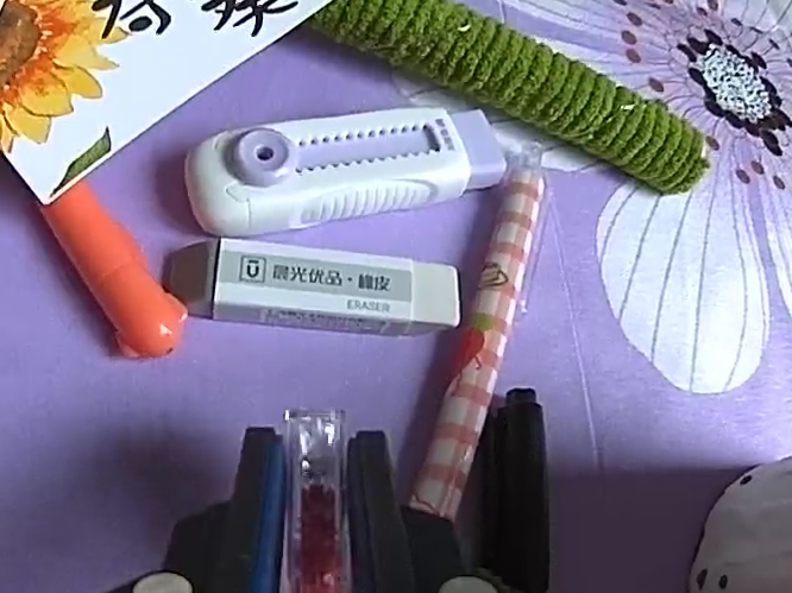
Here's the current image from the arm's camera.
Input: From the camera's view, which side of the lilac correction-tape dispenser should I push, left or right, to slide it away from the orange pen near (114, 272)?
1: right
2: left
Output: 2
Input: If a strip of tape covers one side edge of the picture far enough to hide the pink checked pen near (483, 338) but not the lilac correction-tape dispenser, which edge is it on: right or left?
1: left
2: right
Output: 2
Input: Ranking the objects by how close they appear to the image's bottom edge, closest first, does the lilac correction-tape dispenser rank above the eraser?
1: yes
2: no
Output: 2
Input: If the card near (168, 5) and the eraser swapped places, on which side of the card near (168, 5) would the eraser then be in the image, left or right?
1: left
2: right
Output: 1
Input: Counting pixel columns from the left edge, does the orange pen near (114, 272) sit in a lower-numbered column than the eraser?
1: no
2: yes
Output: 2
